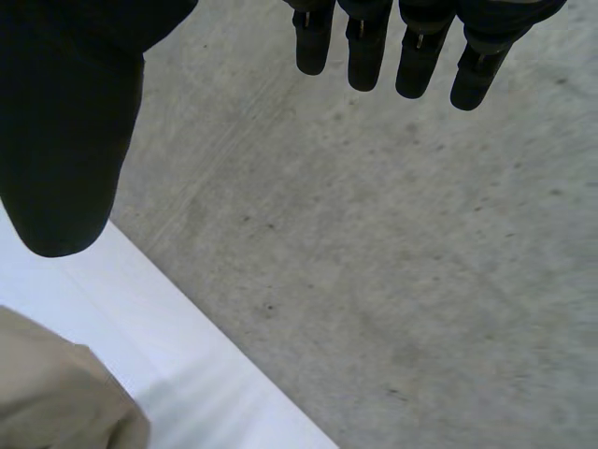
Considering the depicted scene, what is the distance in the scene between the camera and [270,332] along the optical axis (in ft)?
1.76

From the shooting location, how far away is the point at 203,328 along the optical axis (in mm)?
517

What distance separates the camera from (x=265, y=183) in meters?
0.55

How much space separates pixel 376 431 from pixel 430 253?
25.2 cm

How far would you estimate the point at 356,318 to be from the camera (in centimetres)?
51.2

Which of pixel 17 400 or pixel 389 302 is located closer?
pixel 17 400

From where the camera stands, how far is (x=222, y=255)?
560 mm

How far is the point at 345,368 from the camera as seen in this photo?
511 millimetres

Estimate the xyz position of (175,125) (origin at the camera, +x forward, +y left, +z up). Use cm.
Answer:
(59.1, 19.4, 15.4)

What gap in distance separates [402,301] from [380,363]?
89 millimetres

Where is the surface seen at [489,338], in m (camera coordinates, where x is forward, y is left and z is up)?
(0.475, -0.251, -0.152)

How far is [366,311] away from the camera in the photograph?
20.07 inches

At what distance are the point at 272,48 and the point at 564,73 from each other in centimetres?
40.4

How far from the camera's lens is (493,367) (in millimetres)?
472

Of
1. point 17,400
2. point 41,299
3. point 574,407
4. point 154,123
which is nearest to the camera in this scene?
point 17,400

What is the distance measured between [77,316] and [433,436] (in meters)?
0.46

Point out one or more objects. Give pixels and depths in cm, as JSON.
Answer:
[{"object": "tan garment", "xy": [56, 403], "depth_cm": 15.3}]

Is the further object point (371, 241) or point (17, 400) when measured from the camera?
point (371, 241)
